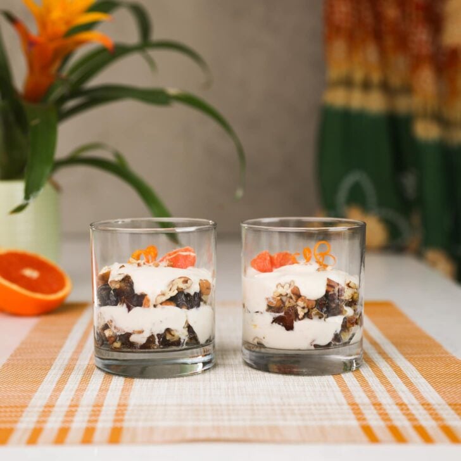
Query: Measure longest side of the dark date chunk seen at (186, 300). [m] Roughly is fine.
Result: 0.02 m.
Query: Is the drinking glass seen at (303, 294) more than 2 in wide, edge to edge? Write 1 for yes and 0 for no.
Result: 1
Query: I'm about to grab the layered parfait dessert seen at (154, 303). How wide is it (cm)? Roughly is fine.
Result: I'd put it at 8 cm.
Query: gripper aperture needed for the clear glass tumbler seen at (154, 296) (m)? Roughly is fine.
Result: 0.08 m or so.
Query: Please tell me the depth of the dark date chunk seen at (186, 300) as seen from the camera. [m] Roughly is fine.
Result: It's about 0.69 m away.
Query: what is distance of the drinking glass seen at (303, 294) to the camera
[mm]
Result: Close to 689 mm.
